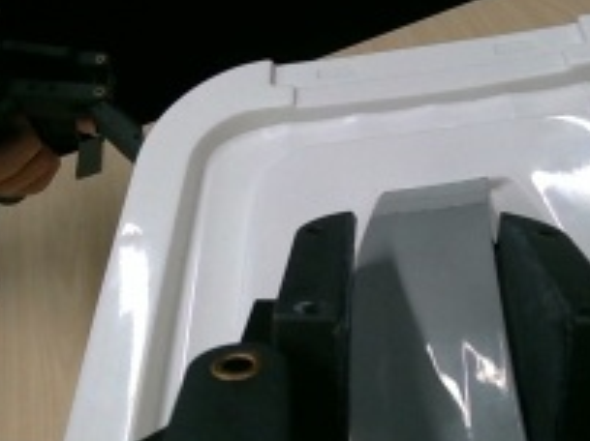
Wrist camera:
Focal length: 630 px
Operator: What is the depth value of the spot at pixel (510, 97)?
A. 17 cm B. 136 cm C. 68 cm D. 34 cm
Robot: A. 17 cm
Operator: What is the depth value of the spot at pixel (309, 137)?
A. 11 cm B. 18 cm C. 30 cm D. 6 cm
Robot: B. 18 cm
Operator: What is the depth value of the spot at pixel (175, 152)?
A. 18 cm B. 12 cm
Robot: A. 18 cm
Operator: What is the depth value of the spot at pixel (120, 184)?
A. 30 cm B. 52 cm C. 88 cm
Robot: B. 52 cm
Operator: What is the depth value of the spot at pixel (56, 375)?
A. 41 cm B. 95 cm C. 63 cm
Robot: A. 41 cm
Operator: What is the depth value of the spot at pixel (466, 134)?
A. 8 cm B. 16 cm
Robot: B. 16 cm
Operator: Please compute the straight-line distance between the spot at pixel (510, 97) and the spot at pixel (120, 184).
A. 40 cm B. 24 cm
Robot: A. 40 cm
